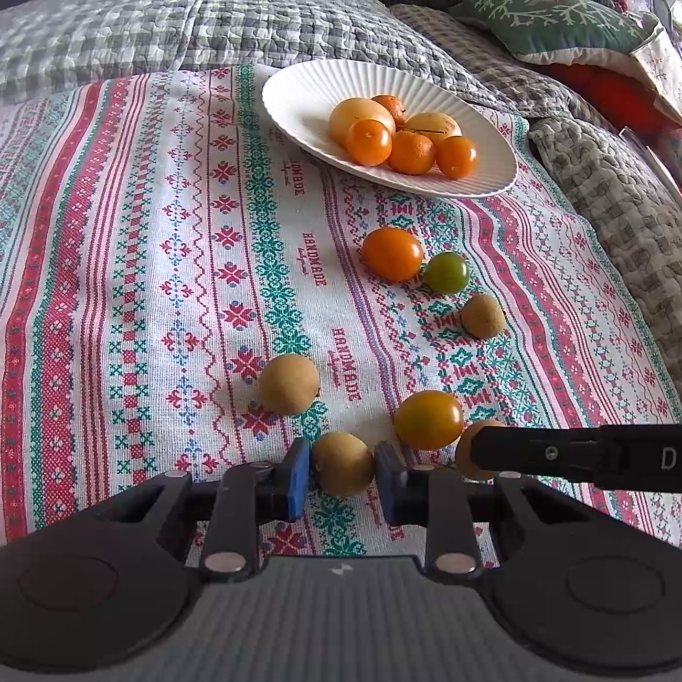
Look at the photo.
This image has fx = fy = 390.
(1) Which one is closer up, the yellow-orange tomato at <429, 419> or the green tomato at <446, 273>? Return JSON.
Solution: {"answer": "yellow-orange tomato"}
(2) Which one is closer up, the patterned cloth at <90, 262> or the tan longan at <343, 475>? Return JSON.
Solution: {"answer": "tan longan"}
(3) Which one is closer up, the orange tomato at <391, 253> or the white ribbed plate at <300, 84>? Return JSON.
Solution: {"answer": "orange tomato"}
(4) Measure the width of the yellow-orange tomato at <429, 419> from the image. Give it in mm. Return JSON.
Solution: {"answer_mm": 33}
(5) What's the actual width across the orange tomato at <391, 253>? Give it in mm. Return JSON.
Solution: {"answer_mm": 36}
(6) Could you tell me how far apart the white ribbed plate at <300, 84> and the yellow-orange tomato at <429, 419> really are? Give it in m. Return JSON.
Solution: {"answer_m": 0.284}
